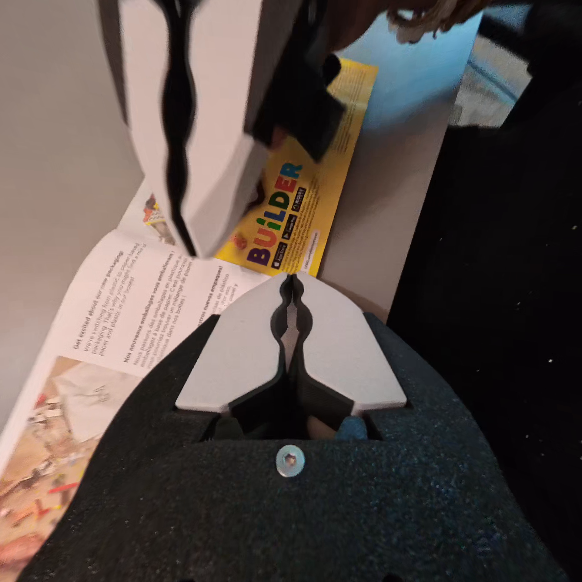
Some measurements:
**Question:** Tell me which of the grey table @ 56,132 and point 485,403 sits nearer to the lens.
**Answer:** point 485,403

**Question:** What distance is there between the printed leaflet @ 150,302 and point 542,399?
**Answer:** 233mm

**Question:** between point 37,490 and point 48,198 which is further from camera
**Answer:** point 48,198

